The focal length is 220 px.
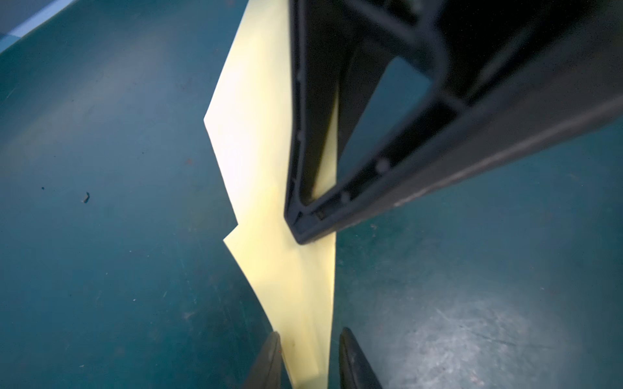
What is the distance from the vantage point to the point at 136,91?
225mm

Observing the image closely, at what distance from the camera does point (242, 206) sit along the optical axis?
0.15 m

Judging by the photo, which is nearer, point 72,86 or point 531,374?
point 531,374

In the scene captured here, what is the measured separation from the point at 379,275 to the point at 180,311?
0.12 metres

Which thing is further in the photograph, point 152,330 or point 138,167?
point 138,167

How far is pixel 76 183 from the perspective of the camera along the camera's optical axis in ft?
0.66

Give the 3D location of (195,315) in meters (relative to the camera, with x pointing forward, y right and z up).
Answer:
(0.136, -0.071, -0.066)

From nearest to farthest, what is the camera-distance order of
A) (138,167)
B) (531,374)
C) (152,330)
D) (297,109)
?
(297,109)
(531,374)
(152,330)
(138,167)

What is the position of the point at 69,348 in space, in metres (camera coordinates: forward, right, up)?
(0.148, -0.163, -0.093)

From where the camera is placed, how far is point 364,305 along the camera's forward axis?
118mm

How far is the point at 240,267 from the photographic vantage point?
139 mm

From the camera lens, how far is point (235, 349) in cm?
12.4

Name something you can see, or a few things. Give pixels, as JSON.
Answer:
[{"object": "plane", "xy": [256, 135]}]

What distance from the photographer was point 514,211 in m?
0.12

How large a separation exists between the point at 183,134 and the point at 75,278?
0.13m

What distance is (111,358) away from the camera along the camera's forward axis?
13.8 centimetres

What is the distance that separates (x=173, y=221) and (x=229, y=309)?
0.08 m

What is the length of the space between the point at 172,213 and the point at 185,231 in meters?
0.02
